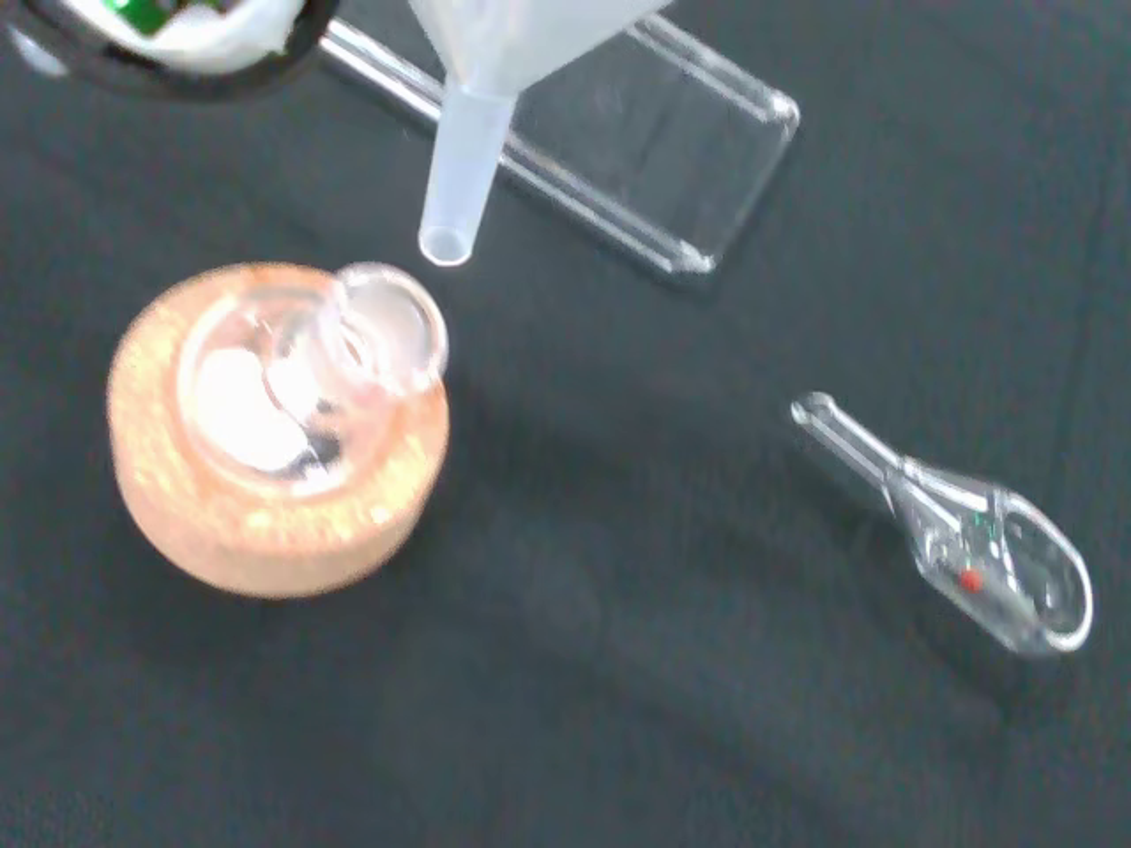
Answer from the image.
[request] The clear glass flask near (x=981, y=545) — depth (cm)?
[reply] About 32.9 centimeters.
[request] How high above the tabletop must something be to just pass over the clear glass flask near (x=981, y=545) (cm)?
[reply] About 2.4 centimeters.
